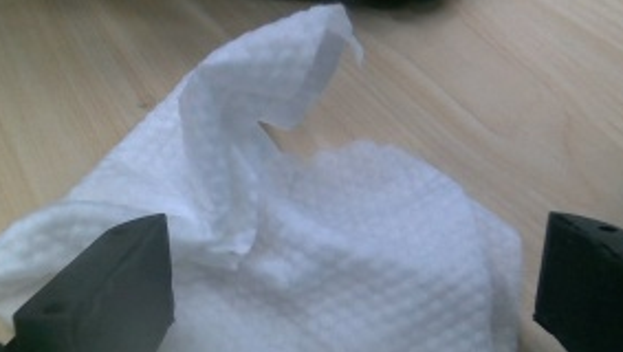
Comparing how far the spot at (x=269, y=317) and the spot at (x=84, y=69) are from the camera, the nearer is the spot at (x=269, y=317).
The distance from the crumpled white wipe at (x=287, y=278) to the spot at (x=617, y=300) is 6.4cm.
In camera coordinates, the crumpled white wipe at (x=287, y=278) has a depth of 10.9cm.
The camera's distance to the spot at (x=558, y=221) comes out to 8.4cm.
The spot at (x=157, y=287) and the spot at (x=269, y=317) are 3.6cm apart.
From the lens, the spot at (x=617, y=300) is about 7.0cm away.
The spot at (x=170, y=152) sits 11.3cm from the camera.
